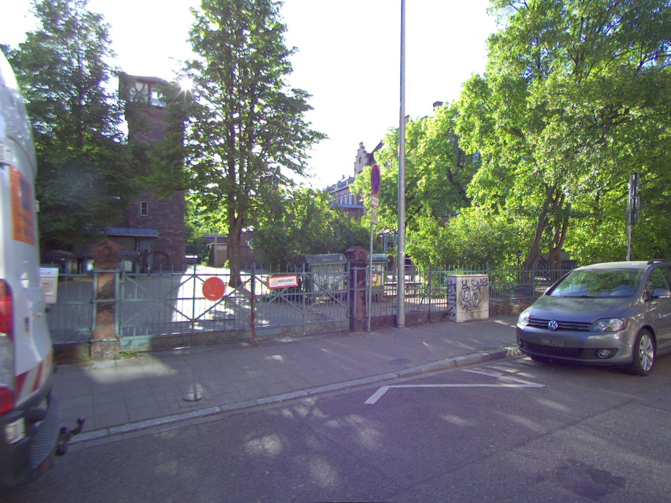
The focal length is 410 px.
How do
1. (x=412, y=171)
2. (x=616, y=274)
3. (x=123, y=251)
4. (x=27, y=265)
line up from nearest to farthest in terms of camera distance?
(x=27, y=265)
(x=616, y=274)
(x=123, y=251)
(x=412, y=171)

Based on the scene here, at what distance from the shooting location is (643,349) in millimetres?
5610

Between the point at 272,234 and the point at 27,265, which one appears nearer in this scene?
the point at 27,265

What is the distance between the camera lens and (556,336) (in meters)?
5.70

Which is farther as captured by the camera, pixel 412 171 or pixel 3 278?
pixel 412 171

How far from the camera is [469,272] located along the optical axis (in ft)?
38.3

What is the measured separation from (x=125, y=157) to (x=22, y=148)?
20.4 metres

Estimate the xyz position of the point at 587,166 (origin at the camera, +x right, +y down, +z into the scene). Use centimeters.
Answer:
(584, -190, 935)

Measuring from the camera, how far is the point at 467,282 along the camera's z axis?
9.63m

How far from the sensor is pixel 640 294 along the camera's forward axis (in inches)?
232

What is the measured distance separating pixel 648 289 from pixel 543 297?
1420mm

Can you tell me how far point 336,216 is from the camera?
14407 mm

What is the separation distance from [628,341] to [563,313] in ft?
2.77

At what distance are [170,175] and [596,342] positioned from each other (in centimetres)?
1731

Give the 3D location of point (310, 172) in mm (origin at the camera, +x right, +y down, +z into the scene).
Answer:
(-1205, -3616, 19836)

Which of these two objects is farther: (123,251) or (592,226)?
(123,251)

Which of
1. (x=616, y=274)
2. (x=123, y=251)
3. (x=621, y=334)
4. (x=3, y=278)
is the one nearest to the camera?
(x=3, y=278)

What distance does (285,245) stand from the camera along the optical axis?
14221 millimetres

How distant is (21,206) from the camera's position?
238cm

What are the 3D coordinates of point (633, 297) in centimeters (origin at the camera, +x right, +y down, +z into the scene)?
(428, 63, 575)

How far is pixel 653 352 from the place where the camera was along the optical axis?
660 centimetres

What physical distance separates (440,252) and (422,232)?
2.97 ft

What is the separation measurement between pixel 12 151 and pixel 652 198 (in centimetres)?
2041
